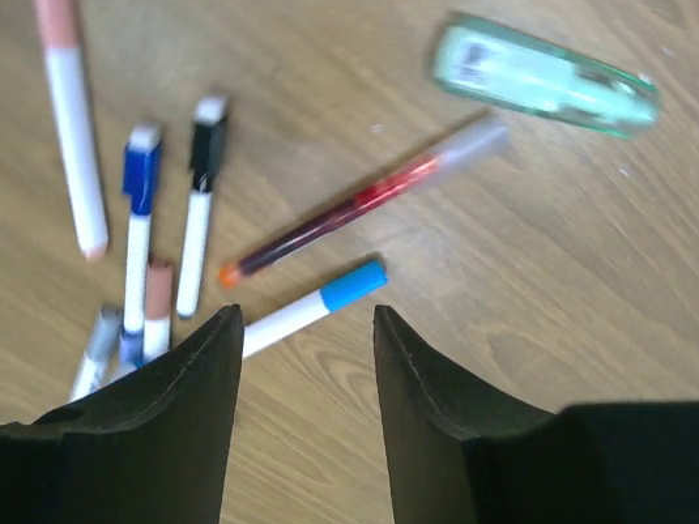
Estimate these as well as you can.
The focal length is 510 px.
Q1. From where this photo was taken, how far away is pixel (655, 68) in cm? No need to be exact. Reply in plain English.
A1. Pixel (655, 68) sits about 20 cm away.

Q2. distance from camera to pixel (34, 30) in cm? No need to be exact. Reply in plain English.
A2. Depth: 19 cm.

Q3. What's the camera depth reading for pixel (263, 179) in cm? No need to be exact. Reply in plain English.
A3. Somewhere near 22 cm.

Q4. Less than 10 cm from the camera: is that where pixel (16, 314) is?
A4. No

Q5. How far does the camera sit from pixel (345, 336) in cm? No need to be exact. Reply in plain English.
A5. I'd estimate 26 cm.

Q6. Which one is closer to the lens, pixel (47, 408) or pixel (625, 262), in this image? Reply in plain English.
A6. Pixel (625, 262), it seems.

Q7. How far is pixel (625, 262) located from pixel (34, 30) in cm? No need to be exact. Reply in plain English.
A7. I get 27 cm.

